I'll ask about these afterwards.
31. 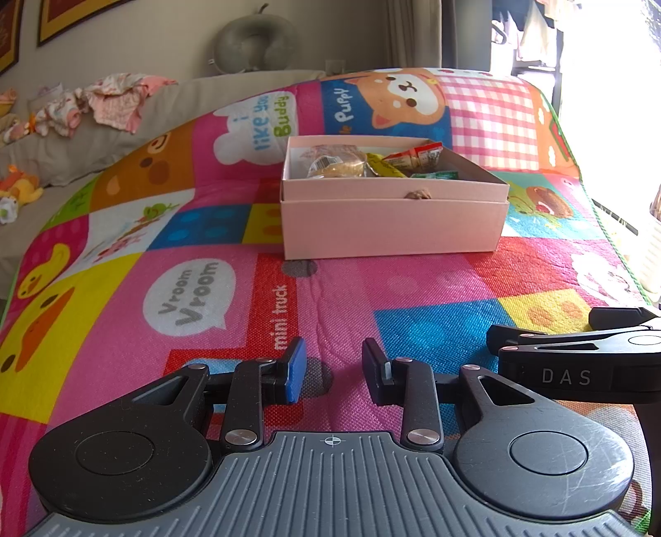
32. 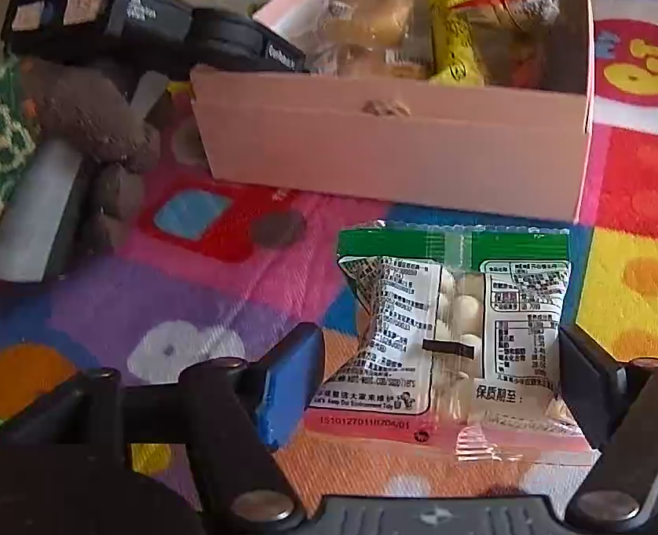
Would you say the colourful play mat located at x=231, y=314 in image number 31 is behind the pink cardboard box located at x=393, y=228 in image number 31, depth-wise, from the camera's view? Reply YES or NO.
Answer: NO
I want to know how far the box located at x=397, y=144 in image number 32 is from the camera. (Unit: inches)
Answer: 10.4
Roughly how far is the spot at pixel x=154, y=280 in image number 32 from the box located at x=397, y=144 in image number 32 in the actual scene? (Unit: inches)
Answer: 5.2
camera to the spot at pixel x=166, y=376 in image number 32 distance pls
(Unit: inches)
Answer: 9.1
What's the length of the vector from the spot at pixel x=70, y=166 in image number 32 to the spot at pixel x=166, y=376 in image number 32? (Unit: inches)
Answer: 3.8
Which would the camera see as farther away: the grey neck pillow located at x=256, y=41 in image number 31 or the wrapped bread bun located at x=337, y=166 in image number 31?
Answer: grey neck pillow
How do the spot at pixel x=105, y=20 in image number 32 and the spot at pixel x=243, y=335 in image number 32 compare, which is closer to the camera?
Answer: spot at pixel x=105, y=20 in image number 32
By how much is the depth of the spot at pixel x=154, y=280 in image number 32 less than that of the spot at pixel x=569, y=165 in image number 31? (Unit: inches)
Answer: 7.1
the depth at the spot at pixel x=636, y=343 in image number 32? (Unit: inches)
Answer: 8.3
